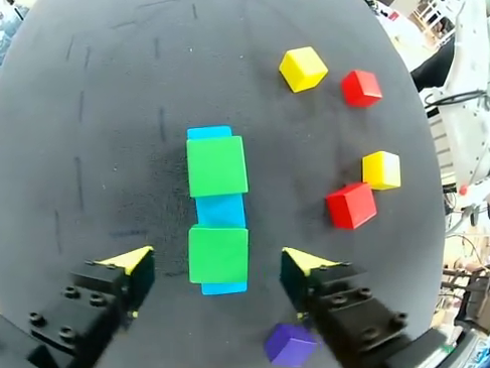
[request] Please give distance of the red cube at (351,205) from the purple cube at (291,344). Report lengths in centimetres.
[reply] About 12cm
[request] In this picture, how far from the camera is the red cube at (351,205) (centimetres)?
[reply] About 14cm
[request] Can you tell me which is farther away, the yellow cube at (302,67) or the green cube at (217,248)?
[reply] The yellow cube
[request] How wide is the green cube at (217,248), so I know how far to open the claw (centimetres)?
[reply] About 3cm
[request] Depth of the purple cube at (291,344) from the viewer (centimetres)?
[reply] About 12cm
